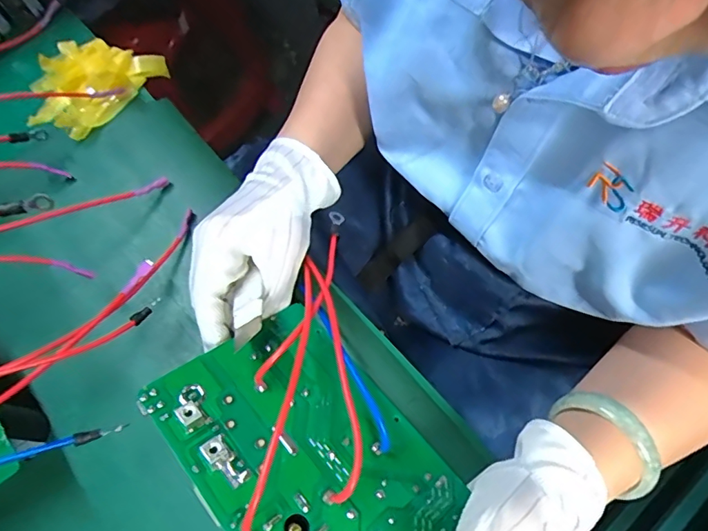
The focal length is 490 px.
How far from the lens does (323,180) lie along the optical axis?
35.1cm

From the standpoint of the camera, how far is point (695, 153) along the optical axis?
215 mm

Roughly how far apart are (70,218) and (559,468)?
14.29 inches

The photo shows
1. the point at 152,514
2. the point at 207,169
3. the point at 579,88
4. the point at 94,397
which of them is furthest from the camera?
the point at 207,169

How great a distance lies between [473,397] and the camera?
432 mm

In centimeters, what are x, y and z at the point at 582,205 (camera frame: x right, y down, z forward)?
(12.6, -3.3, 27.0)

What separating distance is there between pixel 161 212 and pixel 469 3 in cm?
29.0

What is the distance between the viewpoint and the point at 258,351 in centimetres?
29.0

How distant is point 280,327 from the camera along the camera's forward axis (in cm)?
30.3

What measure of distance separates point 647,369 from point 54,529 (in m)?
0.406

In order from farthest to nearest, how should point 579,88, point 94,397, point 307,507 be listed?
1. point 94,397
2. point 307,507
3. point 579,88

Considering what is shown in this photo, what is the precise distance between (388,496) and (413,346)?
24.3cm

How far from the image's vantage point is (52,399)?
33.7cm

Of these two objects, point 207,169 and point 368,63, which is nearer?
point 368,63

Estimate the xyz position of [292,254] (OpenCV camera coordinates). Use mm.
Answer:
(-40, -7, 316)

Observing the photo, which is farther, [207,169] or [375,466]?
[207,169]

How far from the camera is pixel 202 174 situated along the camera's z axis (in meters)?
0.420

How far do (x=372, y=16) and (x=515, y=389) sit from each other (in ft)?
1.087

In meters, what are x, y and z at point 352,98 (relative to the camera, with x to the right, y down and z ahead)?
(-0.001, -0.137, 0.402)

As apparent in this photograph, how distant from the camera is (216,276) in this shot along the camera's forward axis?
11.71 inches

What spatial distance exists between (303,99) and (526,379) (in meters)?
0.316

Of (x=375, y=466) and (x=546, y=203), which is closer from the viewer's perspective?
(x=375, y=466)

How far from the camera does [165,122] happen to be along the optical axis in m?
0.417
